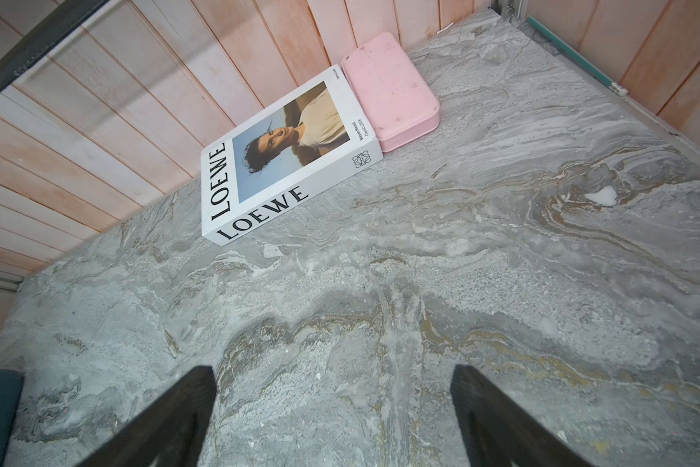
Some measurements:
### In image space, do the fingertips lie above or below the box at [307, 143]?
In the image, the fingertips are below the box at [307, 143].

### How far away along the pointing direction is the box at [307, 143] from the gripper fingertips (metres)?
Around 0.315 metres forward.

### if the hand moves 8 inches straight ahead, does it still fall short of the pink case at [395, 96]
Yes

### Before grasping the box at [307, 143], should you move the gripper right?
No

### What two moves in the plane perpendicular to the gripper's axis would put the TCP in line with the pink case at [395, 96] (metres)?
Move the gripper 0.078 metres to the right and 0.082 metres up.

